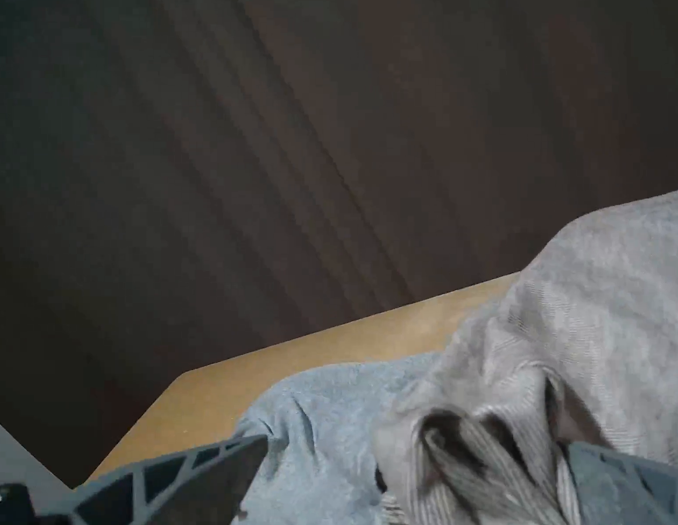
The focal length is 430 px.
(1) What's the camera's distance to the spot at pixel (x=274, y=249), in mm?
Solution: That's 1169 mm.
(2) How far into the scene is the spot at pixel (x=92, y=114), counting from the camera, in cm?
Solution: 121.1 cm from the camera.
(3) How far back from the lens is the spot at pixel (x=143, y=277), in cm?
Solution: It's about 149.4 cm away.
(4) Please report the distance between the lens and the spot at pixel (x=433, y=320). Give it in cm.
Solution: Around 34.9 cm.
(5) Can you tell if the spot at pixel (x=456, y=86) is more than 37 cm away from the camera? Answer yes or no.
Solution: Yes.
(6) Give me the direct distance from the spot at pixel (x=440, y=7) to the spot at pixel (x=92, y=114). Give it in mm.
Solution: roughly 977 mm
